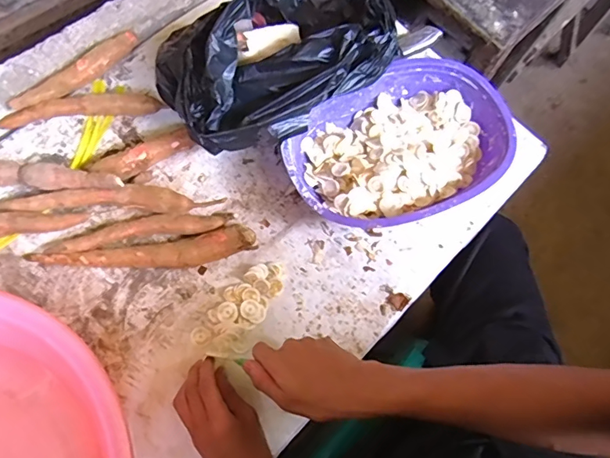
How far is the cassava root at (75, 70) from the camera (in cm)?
65.7
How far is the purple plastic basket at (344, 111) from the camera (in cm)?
62.3
